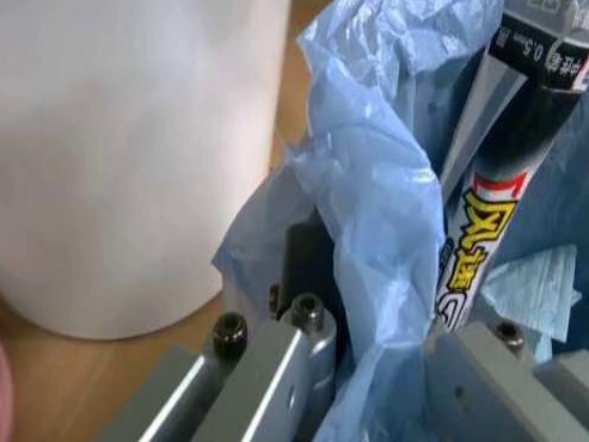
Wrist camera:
Input: I'd like the distance from the camera to the point at column 550, row 43. Measure in m. Leave out the unit.
Output: 0.129
Input: Who's closer to the camera, the point at column 344, row 29 or the point at column 163, row 147?
Output: point at column 344, row 29
Input: What distance is the point at column 509, row 122 from the camera at? Measure in m. Leave out the unit.
Output: 0.143
Input: Camera distance of the point at column 278, row 105? Measure in m. Leave out the unit.
Output: 0.653
Input: I need to know which is nearer the camera, the point at column 172, row 250 or the point at column 158, row 24.
Output: point at column 158, row 24
